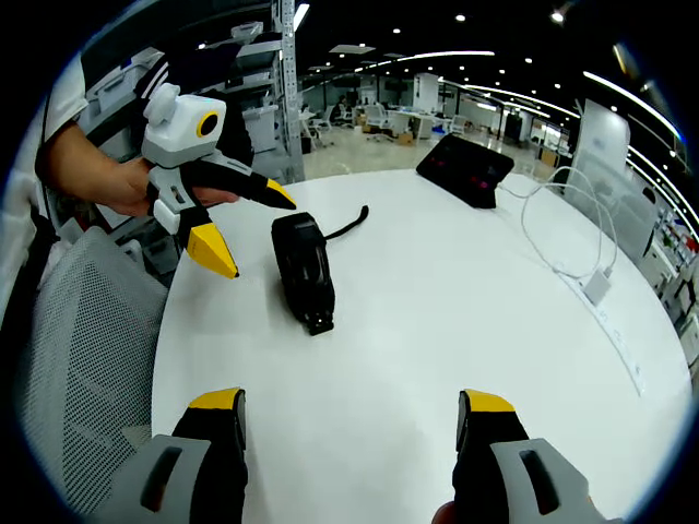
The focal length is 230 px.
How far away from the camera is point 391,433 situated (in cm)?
14.3

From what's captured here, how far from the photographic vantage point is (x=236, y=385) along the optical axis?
168 millimetres

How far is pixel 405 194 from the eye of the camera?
1.407ft

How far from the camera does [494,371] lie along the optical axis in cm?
17.2

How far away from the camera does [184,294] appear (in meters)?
0.249

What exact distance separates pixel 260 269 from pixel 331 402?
187 millimetres

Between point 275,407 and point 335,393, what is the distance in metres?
0.051

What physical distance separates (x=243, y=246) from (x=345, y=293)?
0.608 ft

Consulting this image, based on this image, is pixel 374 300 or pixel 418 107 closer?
pixel 374 300

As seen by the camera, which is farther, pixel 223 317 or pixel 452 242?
pixel 452 242

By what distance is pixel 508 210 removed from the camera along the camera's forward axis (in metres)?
0.408

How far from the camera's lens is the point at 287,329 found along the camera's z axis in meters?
0.214

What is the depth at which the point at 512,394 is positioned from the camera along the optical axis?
153mm

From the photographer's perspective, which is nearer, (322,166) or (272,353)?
(272,353)

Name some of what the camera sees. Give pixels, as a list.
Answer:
- mesh office chair [89, 329]

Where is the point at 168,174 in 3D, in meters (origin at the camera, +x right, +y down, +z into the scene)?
(-0.161, -0.090, 0.138)

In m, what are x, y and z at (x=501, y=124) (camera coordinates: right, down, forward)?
(3.468, -3.570, 3.672)

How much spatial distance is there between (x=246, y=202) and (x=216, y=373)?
37.9 centimetres
